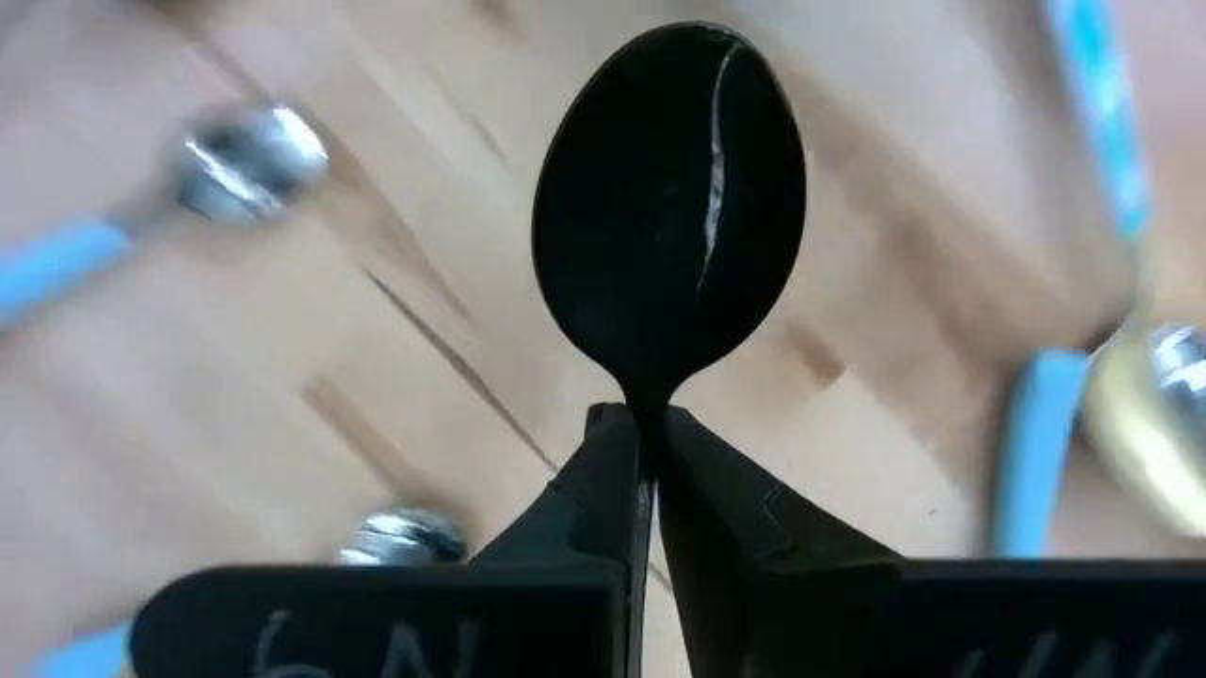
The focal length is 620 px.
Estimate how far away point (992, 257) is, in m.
0.173
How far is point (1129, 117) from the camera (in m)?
0.166
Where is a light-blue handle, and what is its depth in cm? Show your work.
Pixel: (57, 262)
Opposite edges: (38, 239), (69, 289)
Span in the image = sqrt((69 - 38)**2 + (289 - 239)**2) = 59 px
Actual span ~ 1.8 cm
Depth = focal length * actual span / span in the image = 620 * 1.8 / 59 = 18.9 cm
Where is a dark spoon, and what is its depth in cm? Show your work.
Pixel: (668, 215)
Opposite edges: (534, 255), (736, 344)
Span in the image = sqrt((736 - 534)**2 + (344 - 255)**2) = 221 px
Actual span ~ 3.5 cm
Depth = focal length * actual span / span in the image = 620 * 3.5 / 221 = 9.8 cm
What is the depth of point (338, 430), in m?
0.193
